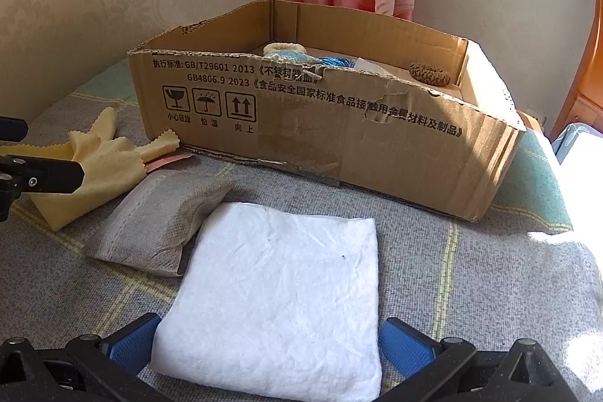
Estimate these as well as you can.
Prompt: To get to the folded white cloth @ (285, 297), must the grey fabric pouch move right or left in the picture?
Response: right

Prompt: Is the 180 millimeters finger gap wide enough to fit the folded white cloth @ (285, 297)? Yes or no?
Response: yes

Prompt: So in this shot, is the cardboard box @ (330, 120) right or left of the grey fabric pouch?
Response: right

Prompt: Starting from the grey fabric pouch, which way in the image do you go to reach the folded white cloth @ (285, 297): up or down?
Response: down

